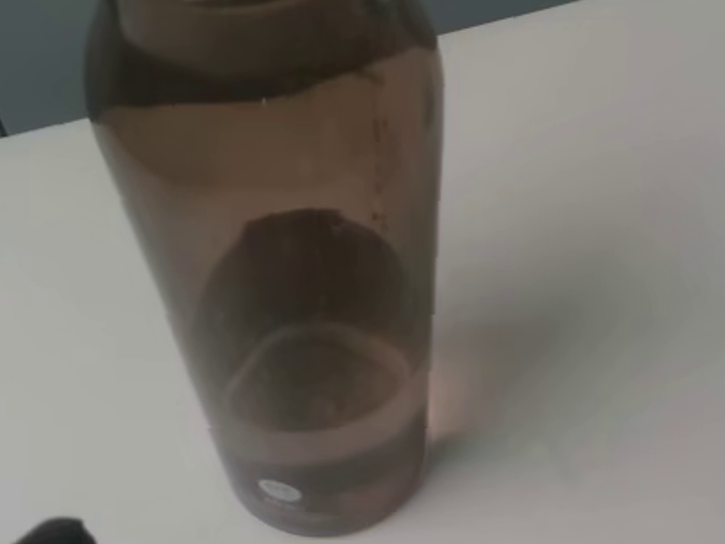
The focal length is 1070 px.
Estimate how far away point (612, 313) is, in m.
0.35
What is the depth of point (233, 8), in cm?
15.6
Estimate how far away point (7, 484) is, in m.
0.32
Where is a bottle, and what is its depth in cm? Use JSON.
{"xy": [267, 73], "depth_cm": 16.5}
